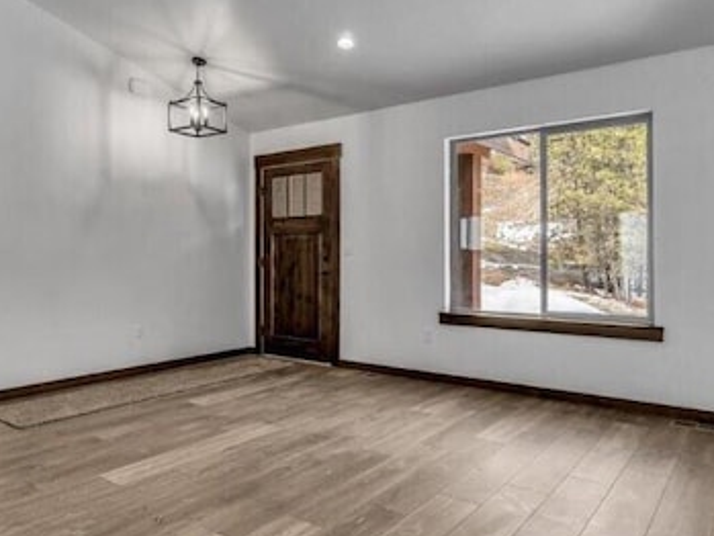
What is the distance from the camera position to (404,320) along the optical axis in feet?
17.8

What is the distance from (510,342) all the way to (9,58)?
4.42 meters

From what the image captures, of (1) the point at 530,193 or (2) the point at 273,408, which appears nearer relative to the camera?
(2) the point at 273,408

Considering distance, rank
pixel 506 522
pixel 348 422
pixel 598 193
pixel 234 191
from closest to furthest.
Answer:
pixel 506 522 < pixel 348 422 < pixel 598 193 < pixel 234 191

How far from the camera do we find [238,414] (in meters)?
3.96

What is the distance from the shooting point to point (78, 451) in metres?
3.07

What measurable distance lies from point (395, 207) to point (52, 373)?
3.24 metres

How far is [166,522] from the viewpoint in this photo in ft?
7.57

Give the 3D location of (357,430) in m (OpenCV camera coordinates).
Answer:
(-0.02, 1.00, 3.71)

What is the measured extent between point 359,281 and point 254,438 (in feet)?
8.22

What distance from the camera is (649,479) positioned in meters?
3.12

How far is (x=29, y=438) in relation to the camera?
3.24 metres

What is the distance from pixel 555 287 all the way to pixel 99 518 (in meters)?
3.68

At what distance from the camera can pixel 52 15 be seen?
14.1ft

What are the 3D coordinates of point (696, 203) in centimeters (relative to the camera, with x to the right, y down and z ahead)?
(217, -43, 421)

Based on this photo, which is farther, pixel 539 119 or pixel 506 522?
pixel 539 119

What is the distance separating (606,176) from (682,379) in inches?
58.2

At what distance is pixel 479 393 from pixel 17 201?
12.6 ft

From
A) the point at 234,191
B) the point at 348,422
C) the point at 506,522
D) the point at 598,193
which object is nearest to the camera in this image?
the point at 506,522

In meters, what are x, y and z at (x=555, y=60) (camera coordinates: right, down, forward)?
(1.37, -1.48, 4.41)

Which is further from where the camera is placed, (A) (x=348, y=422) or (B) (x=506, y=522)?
(A) (x=348, y=422)

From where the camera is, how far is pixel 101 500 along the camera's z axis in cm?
247

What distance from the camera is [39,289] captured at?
427 centimetres
